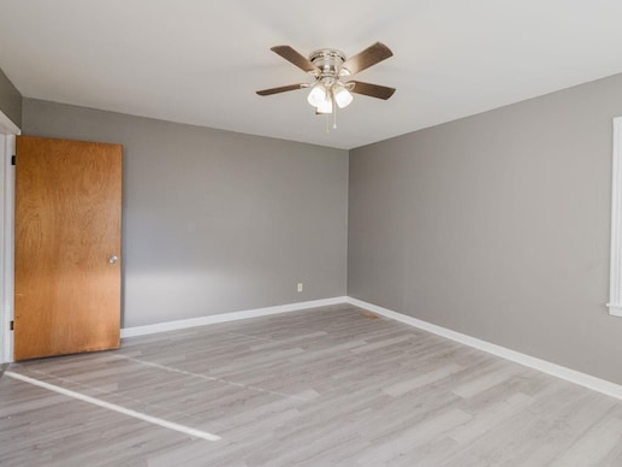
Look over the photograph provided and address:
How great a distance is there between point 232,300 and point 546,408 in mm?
3446

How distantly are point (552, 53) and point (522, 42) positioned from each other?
1.04 feet

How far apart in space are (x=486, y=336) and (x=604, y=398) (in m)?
1.04

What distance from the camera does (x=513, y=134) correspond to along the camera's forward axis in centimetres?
317

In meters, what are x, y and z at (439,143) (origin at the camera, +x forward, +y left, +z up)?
(3.87, -1.51, 1.04)

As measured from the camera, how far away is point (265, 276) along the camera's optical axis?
467cm

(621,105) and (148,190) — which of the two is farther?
(148,190)

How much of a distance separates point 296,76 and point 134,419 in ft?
9.04

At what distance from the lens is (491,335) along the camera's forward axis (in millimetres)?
3366

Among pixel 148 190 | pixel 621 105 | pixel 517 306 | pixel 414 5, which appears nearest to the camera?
pixel 414 5

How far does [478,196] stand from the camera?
138 inches

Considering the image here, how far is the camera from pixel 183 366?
3.05 metres

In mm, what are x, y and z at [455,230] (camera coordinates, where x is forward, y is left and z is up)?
(3734, -1636, 33)

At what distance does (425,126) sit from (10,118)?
4.10m

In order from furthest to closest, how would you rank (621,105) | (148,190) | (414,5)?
(148,190)
(621,105)
(414,5)

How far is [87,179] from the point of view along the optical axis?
3.34 meters

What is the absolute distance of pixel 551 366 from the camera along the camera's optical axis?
2.89 metres

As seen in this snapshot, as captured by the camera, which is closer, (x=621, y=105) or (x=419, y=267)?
(x=621, y=105)

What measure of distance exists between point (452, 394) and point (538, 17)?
8.43 feet

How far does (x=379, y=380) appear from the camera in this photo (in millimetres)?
2774

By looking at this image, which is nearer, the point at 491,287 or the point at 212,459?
the point at 212,459

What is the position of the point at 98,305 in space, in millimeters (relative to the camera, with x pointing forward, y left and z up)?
(3402, 2121, -716)

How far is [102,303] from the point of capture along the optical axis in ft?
11.2
